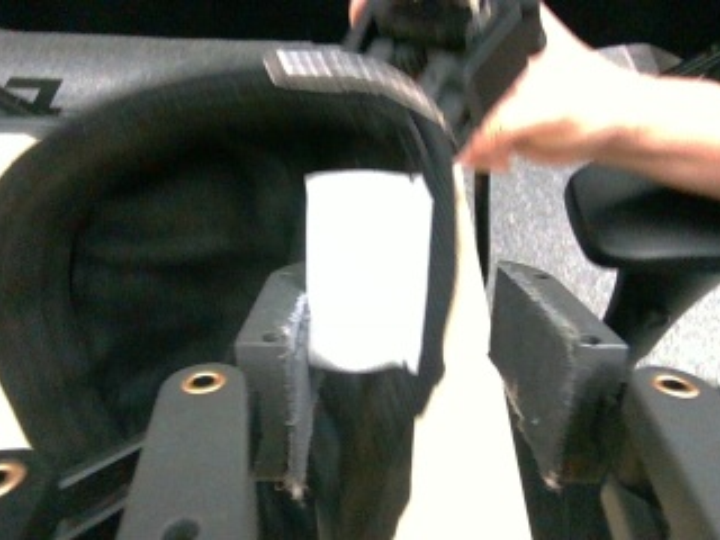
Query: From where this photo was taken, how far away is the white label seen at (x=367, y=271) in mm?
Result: The white label seen at (x=367, y=271) sits about 108 millimeters away.
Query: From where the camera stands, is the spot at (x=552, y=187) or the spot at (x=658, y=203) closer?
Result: the spot at (x=658, y=203)
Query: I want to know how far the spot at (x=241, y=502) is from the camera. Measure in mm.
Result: Depth: 50 millimeters.
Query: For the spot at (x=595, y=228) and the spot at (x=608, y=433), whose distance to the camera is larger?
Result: The spot at (x=595, y=228) is further away.
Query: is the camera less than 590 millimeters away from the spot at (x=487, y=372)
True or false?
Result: true
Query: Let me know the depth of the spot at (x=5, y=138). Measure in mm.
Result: 359 millimeters from the camera.
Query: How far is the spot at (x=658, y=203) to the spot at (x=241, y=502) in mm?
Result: Around 367 millimeters, point to point.
